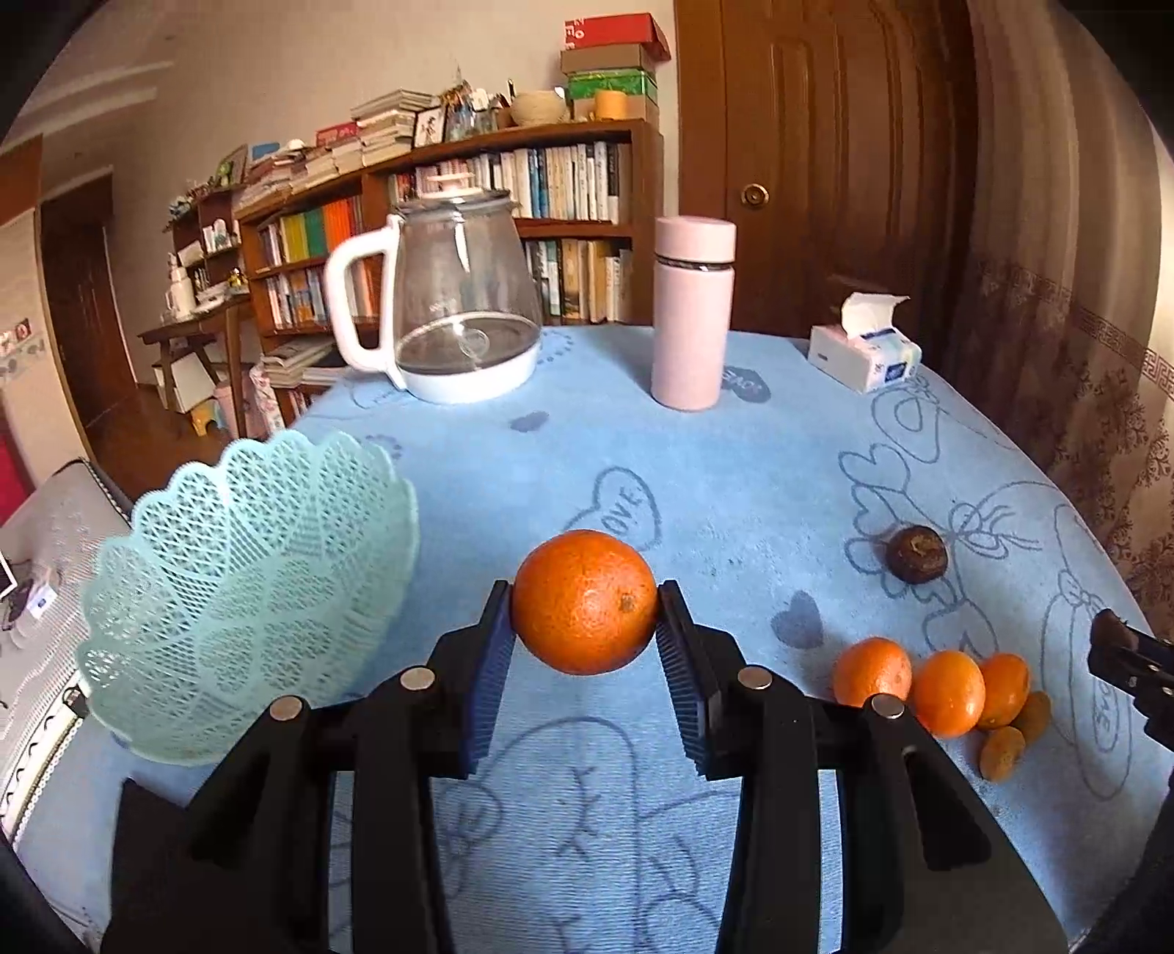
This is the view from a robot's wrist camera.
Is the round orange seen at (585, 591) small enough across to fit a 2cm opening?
nope
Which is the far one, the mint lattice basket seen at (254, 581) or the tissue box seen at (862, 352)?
tissue box
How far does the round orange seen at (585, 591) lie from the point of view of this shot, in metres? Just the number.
0.102
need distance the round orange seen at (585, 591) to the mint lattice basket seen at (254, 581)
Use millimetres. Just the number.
227
